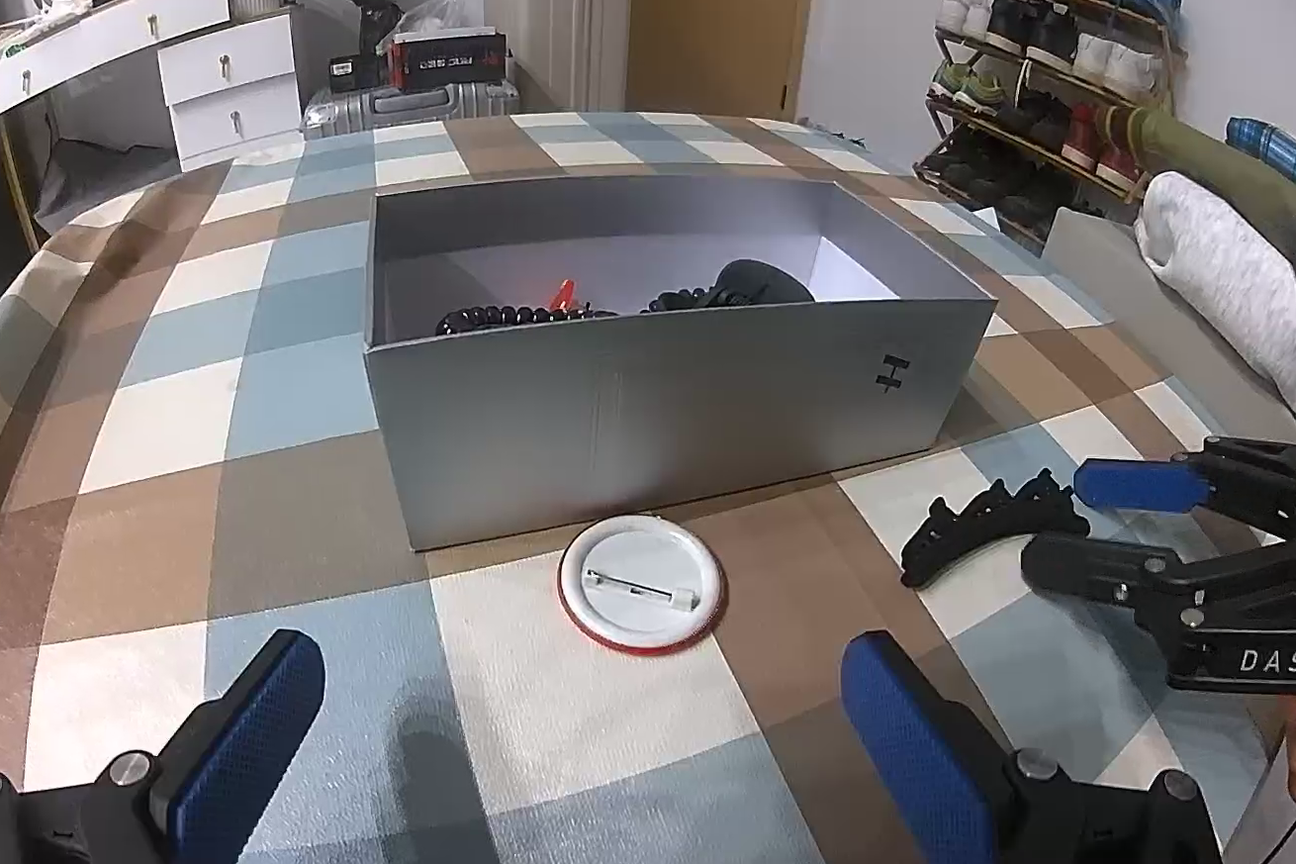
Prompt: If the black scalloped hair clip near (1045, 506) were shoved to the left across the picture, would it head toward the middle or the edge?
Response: The middle

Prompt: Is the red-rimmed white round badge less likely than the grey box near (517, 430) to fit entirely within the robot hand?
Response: No

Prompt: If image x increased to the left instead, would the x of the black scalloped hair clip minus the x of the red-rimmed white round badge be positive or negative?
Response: Negative

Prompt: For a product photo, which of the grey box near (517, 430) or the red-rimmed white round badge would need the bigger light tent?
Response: The grey box

